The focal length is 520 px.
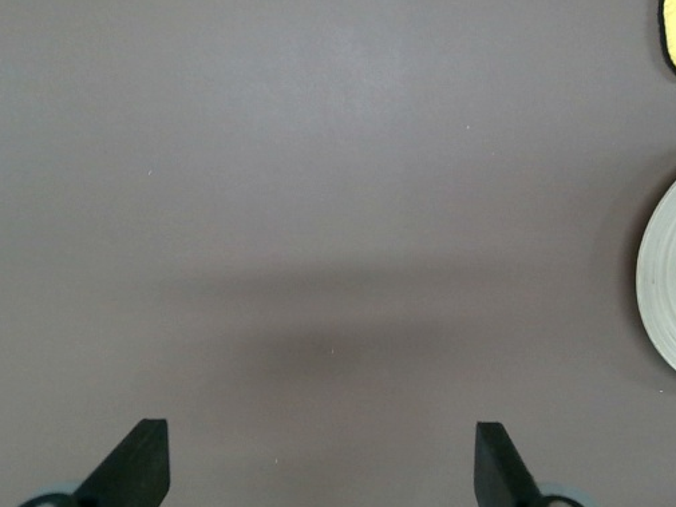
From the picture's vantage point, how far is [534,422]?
23.92 inches

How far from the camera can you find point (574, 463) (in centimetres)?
61.8

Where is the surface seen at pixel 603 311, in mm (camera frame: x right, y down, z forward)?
(303, 66, 581)

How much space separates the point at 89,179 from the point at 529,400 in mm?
552

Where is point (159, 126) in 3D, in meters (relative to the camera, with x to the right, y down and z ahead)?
(-0.187, -0.134, 0.548)

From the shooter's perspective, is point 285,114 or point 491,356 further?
point 491,356

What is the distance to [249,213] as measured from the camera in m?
0.56

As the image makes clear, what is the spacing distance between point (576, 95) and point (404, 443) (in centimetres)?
43.6

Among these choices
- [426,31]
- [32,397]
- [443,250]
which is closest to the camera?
[426,31]

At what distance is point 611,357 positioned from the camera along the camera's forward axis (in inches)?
23.31

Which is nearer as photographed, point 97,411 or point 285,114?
point 285,114

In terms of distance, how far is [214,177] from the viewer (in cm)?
55.8

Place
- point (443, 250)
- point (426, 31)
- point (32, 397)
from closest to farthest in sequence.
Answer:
point (426, 31) → point (443, 250) → point (32, 397)

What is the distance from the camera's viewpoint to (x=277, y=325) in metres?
0.59

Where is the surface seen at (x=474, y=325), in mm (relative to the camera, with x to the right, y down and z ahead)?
(155, 82, 586)

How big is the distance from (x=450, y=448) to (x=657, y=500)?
270mm

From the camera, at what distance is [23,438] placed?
2.032ft

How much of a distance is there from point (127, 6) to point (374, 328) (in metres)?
0.43

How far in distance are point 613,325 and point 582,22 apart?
337 millimetres

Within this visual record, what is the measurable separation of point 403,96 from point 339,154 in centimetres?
9.1

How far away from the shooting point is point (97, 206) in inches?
22.26

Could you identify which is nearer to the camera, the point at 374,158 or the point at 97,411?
the point at 374,158

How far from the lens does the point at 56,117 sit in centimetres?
54.7
